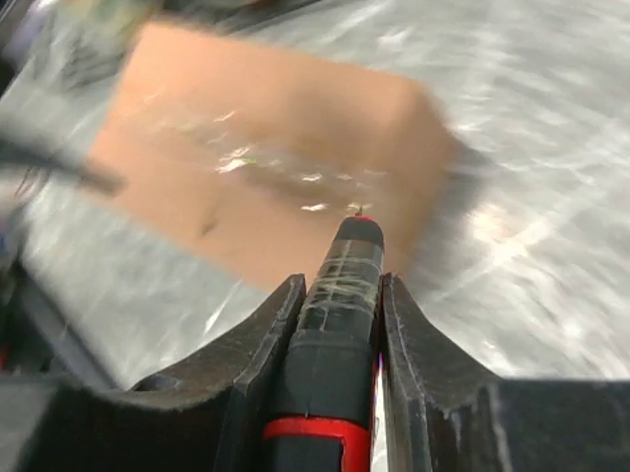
Euclidean distance the surface at column 279, row 84 to the surface at column 283, row 25 = 18.0 centimetres
farther-by the surface at column 72, row 344 vs the surface at column 268, row 275 = 24.1 centimetres
nearest pick (the surface at column 153, row 134, the surface at column 612, row 51) = The surface at column 612, row 51
the surface at column 283, row 25 camera distance = 51.7 centimetres
the surface at column 153, row 134 → the surface at column 72, row 344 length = 28.4 centimetres
distance from the surface at column 7, row 86 to the surface at column 268, row 275 = 17.4 centimetres
the surface at column 7, row 86 depth from viewpoint = 26.4 centimetres
